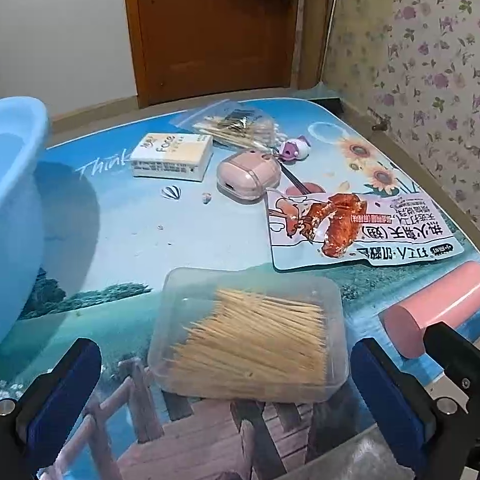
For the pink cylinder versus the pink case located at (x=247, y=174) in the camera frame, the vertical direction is down.
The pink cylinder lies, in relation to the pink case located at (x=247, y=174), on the right side of it in the image.
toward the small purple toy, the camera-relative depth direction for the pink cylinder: farther
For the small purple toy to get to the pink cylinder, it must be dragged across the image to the right.
